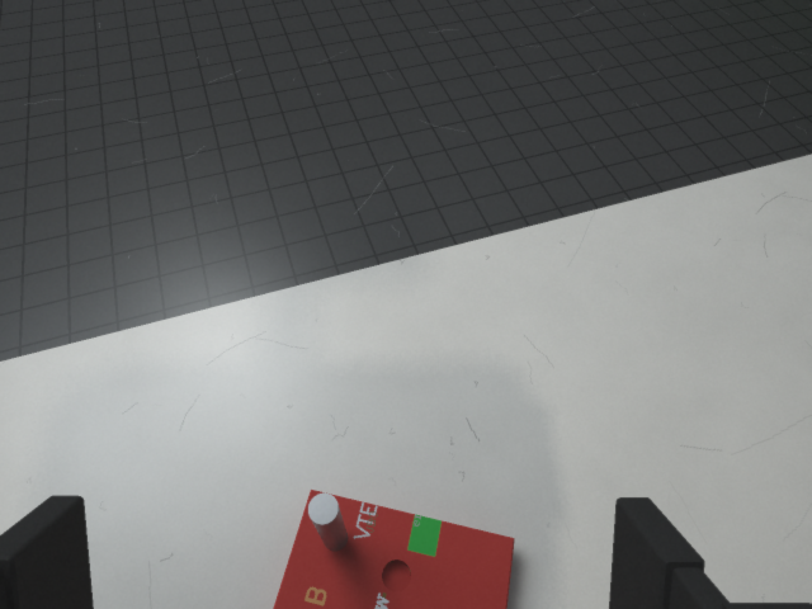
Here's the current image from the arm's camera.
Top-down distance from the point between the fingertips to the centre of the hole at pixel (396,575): 10 mm
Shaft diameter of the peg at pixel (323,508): 7 mm
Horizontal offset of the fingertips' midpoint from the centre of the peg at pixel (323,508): 17 mm
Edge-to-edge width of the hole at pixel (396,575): 8 mm
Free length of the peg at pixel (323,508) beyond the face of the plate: 36 mm
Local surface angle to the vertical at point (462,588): 90 deg
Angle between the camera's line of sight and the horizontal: 56 deg
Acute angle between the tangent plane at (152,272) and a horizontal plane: 0 deg
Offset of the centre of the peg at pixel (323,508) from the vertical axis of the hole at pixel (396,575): 21 mm
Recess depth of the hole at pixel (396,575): 3 mm
